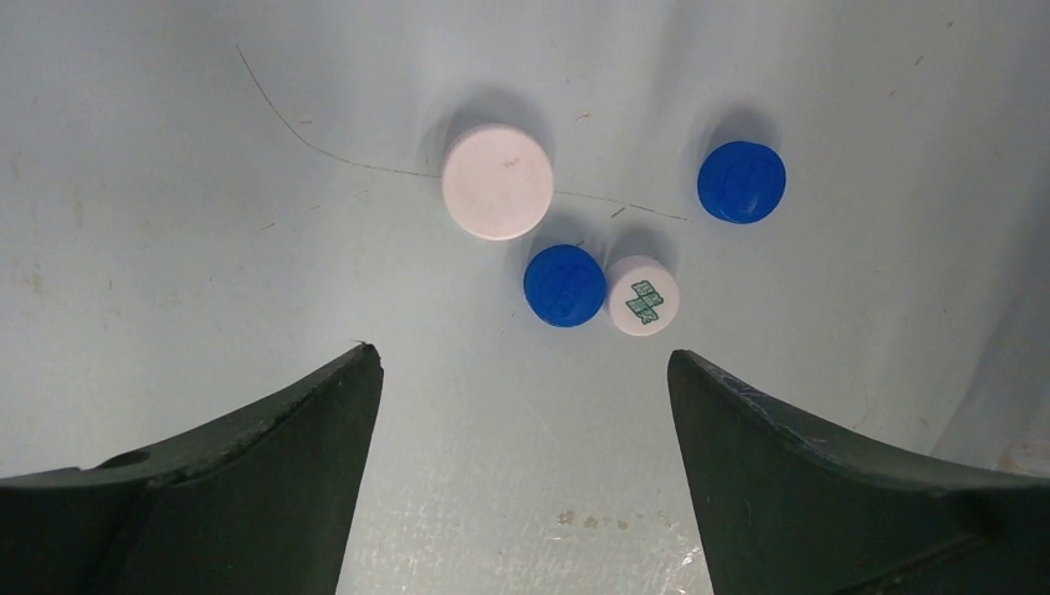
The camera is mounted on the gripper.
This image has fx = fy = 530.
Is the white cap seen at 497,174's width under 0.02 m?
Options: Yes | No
No
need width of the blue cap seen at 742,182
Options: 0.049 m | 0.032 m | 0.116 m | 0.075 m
0.032 m
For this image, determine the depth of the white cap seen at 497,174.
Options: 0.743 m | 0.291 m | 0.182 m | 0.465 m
0.182 m
